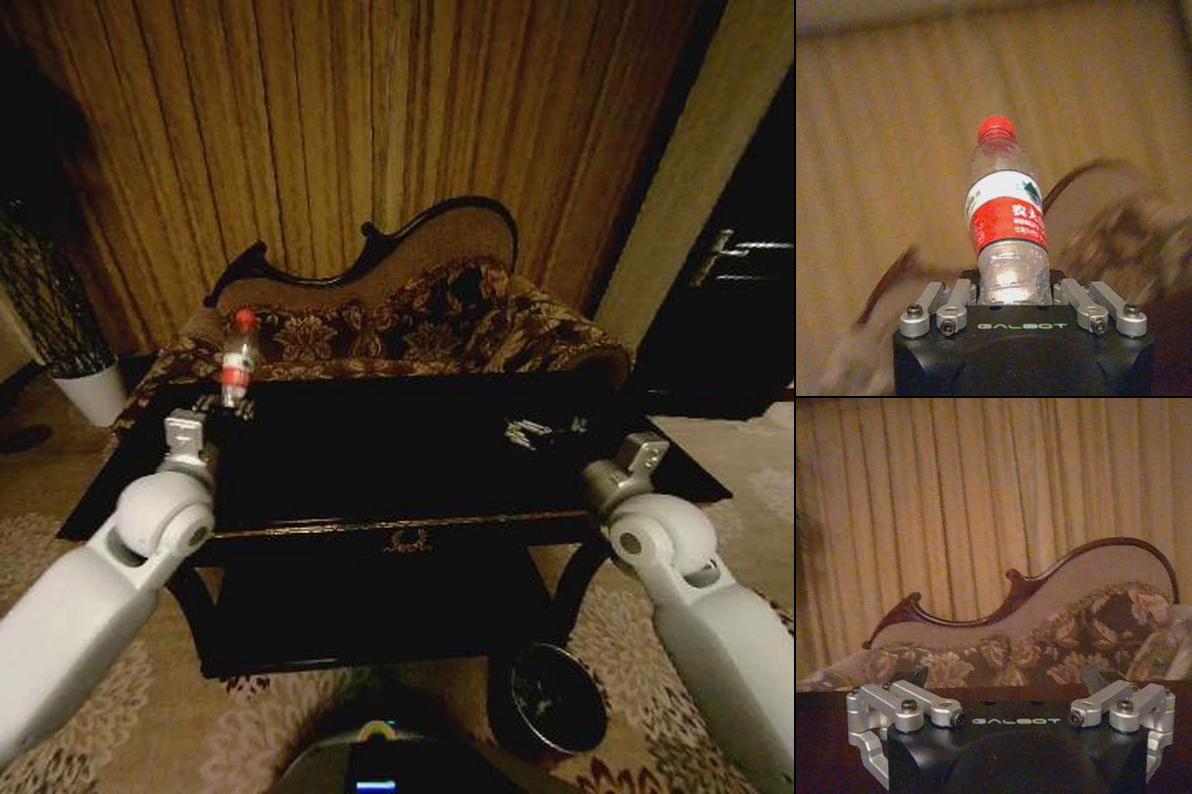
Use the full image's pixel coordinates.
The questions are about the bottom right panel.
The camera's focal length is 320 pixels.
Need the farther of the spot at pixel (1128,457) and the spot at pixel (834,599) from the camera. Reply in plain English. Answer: The spot at pixel (834,599) sits farther back.
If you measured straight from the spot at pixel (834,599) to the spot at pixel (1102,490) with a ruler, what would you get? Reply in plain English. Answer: That's roughly 2.07 m.
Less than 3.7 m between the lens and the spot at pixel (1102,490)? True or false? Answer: True.
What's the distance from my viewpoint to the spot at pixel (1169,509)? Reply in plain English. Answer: Estimated at 2.06 m.
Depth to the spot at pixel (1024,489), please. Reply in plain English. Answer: I'd say 2.15 m.
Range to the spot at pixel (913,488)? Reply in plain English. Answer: Close to 2.25 m.
